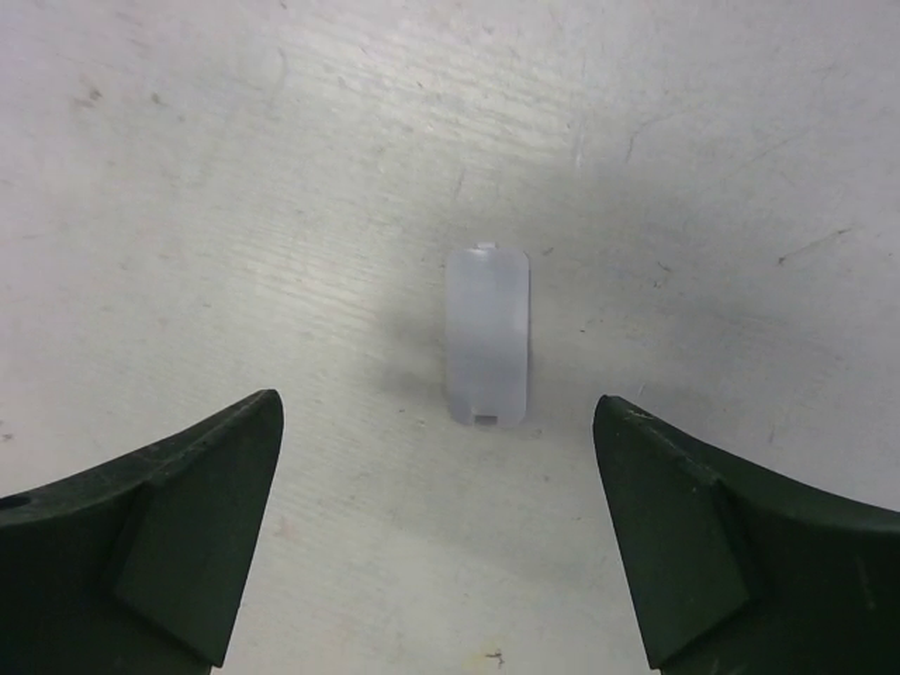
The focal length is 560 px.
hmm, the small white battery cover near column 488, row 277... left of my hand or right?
right
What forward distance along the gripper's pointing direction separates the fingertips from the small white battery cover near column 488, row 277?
roughly 0.053 m
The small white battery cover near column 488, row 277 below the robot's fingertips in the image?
no
